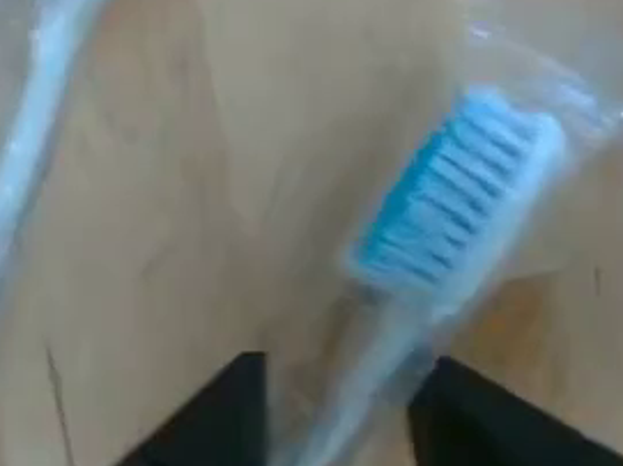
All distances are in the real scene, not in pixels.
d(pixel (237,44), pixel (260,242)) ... 2.8 cm
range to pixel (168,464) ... 6.9 cm
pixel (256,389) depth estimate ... 9.1 cm
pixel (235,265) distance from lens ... 11.0 cm
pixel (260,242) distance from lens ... 11.0 cm
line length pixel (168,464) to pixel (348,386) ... 4.2 cm
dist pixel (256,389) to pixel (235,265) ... 2.4 cm
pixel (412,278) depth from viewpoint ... 9.8 cm
